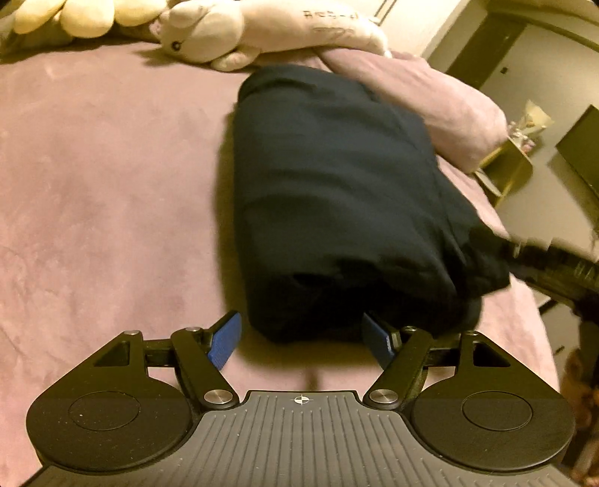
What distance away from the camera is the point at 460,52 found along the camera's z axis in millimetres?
2617

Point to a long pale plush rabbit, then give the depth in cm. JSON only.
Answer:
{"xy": [270, 34], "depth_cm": 46.9}

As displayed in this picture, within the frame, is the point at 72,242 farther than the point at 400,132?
No

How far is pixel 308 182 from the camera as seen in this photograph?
179 mm

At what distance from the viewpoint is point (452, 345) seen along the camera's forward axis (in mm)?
84

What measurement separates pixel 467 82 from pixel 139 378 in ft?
12.496

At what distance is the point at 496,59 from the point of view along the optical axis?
2.041m

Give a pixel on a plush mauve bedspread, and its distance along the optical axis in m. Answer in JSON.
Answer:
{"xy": [111, 180], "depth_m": 0.212}

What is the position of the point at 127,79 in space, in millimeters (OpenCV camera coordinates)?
(-288, -279, 334)

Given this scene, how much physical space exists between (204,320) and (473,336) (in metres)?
0.158

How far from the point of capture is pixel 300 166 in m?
0.186

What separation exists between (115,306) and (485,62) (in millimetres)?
3821

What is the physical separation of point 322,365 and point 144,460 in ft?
0.551

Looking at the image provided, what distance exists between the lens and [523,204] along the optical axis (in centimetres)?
166.2

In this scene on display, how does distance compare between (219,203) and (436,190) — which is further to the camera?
(219,203)

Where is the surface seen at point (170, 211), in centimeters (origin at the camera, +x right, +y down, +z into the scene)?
(-11.3, -3.2, 22.1)

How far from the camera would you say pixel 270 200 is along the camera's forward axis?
17.6 centimetres

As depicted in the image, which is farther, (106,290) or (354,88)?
(354,88)

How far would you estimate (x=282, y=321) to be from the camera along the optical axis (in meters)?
0.162
